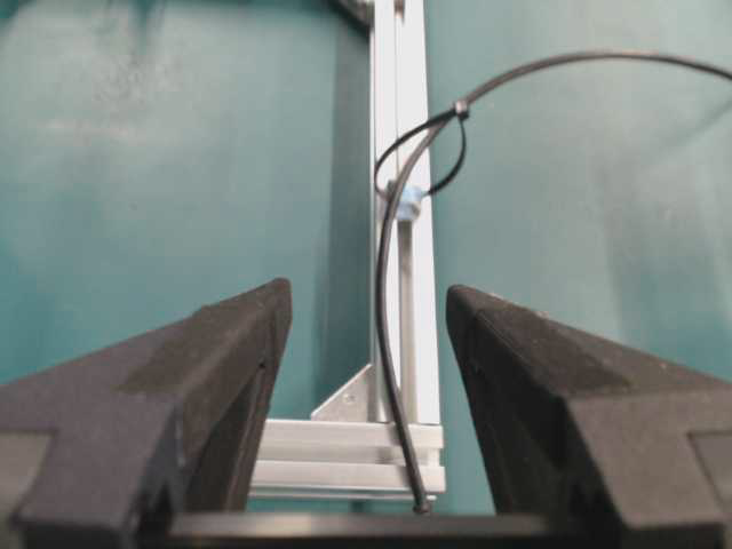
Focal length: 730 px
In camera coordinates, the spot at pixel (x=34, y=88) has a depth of 0.419 meters.
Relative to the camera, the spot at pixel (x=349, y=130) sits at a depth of 0.437 meters.
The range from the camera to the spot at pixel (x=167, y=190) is 0.402 meters.
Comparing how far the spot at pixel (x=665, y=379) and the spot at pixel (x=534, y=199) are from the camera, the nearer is the spot at pixel (x=665, y=379).
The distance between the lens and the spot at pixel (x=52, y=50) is 0.432 meters.
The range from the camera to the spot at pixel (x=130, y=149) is 0.410 meters.
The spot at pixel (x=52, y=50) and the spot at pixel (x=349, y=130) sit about 0.184 meters from each other.
